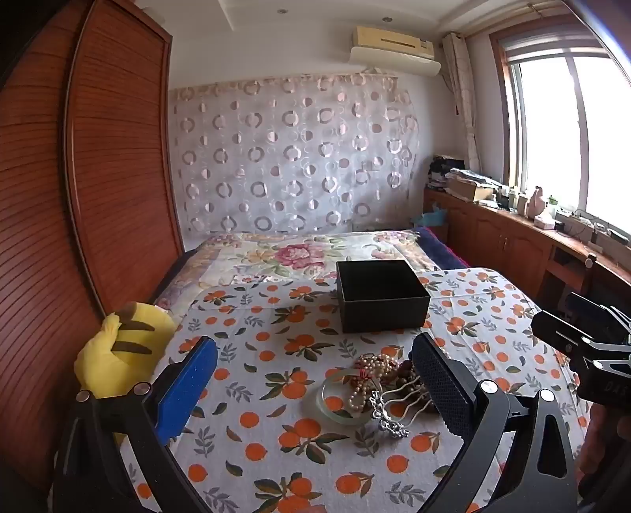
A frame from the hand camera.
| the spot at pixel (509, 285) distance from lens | 41.8 cm. |
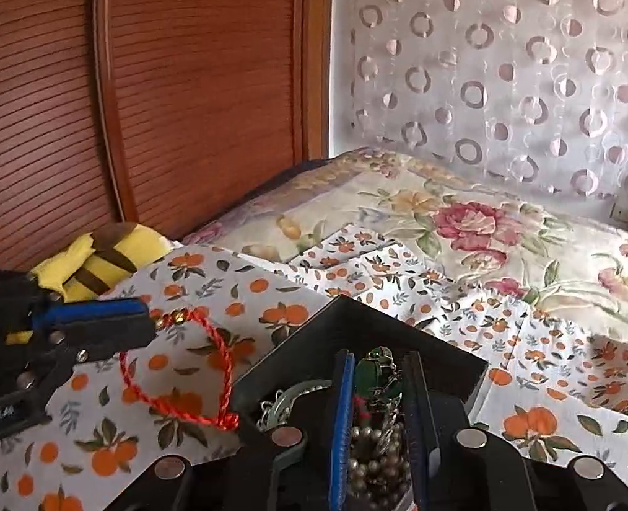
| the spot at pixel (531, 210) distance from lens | 109.4 cm. |
